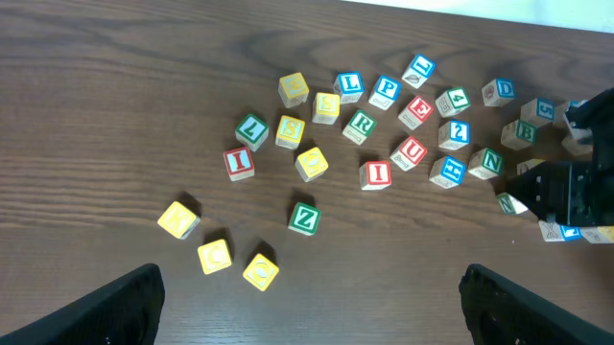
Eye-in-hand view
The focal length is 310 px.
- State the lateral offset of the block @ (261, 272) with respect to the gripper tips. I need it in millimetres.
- Left by 52 millimetres
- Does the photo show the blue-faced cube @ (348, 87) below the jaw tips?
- No
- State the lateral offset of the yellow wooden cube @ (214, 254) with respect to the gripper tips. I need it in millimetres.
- Left by 102 millimetres
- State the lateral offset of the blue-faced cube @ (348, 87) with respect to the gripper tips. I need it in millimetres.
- Right by 52 millimetres
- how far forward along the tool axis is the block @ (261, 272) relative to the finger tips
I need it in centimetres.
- 18.5 centimetres
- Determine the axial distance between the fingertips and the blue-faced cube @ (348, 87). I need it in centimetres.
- 34.9 centimetres
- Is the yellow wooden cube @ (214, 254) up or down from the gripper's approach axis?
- Down
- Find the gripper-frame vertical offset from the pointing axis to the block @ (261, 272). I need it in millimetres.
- Down by 175 millimetres
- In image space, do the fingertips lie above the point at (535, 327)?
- Yes
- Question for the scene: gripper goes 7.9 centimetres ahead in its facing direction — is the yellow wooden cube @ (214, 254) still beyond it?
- Yes
